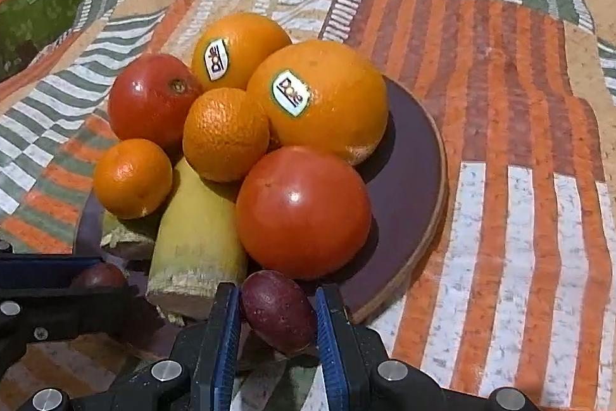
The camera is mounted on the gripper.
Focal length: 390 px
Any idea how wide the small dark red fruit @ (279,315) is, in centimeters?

1.9 cm.

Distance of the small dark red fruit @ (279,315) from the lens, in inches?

4.4 in.

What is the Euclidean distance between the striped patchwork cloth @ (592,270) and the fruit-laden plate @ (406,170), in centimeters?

9.4 cm.

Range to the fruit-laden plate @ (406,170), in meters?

0.164 m.

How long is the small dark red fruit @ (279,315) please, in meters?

0.028 m.

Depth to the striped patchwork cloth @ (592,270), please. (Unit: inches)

4.6 in.

